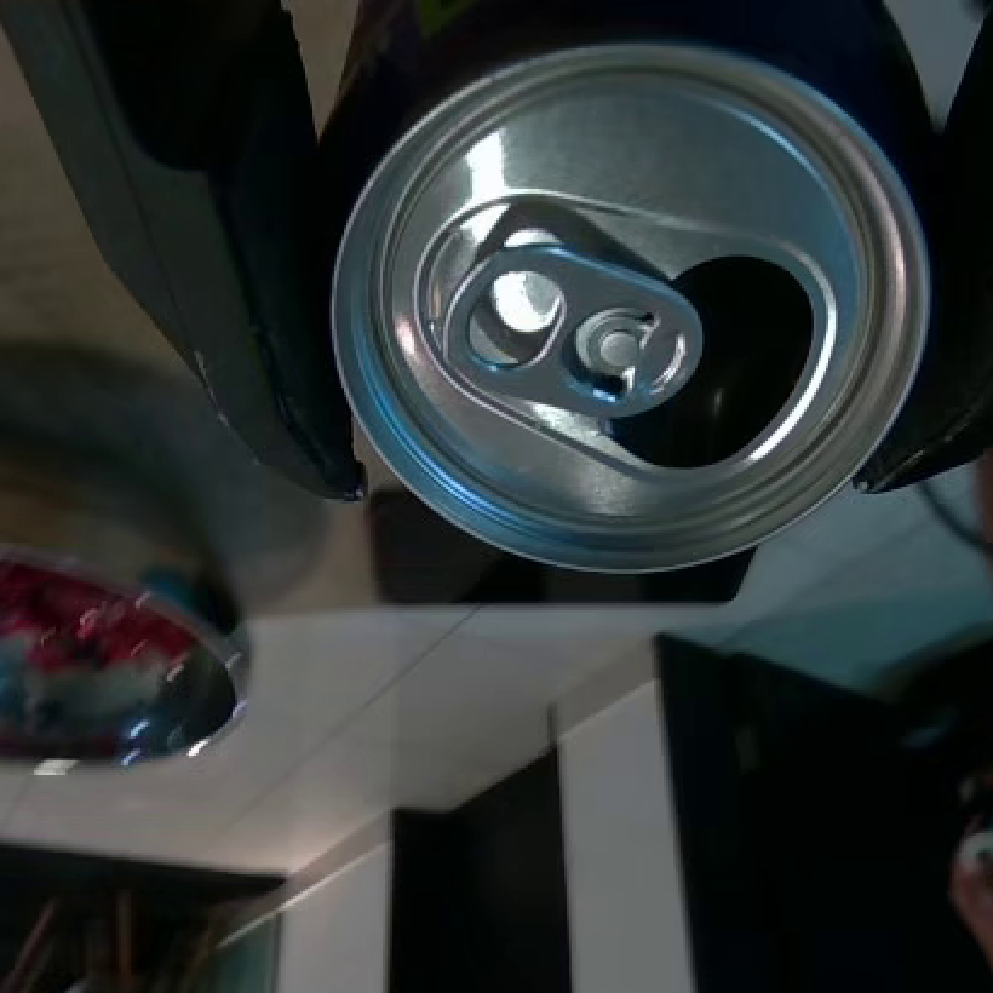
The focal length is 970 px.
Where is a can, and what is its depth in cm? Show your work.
Position in the image: (628, 301)
Endpoints: (335, 285), (928, 285)
Apparent size = 928 - 335 = 593 px
True size ~ 4.7 cm
Depth = focal length * true size / apparent size = 970 * 4.7 / 593 = 7.7 cm
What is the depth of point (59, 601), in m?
0.39
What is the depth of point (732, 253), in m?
0.08
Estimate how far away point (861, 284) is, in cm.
7.9
